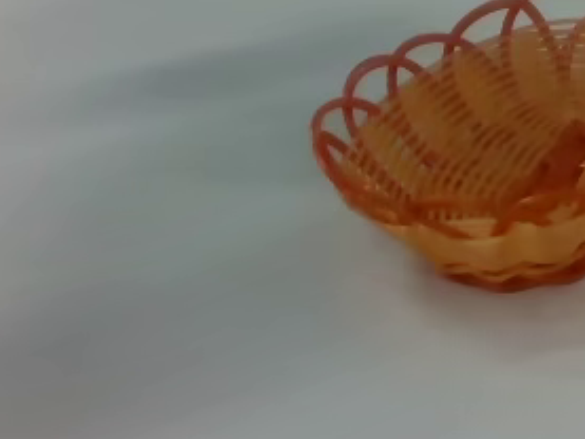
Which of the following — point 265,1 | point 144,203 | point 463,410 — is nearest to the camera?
point 463,410

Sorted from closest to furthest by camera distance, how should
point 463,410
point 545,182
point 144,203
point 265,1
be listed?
point 463,410 < point 545,182 < point 144,203 < point 265,1

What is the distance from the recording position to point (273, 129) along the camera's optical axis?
0.54 meters

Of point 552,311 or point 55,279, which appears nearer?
point 552,311

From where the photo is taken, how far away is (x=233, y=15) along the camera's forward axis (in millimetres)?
685

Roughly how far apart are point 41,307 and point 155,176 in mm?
93

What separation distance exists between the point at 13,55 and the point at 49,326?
0.953 feet

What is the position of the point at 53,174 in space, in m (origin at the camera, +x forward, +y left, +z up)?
(0.541, 0.097, 0.019)

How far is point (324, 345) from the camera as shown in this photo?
38.8cm

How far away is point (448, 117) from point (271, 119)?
0.11 meters

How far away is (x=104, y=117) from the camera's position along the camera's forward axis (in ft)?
1.93

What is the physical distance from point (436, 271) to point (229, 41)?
0.27 meters

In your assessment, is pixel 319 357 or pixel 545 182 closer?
pixel 319 357

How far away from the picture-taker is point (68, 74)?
2.127ft

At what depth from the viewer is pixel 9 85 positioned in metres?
0.65

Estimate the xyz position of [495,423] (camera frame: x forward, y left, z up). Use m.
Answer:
(0.338, -0.054, -0.054)

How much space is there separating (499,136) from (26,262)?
0.18 meters

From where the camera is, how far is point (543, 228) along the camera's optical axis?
366 mm

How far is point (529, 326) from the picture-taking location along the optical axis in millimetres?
375

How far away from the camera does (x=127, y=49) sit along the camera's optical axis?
666 millimetres

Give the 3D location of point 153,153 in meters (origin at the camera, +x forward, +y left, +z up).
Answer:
(0.542, 0.057, 0.028)

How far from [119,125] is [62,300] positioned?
0.486 feet

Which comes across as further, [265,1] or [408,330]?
[265,1]
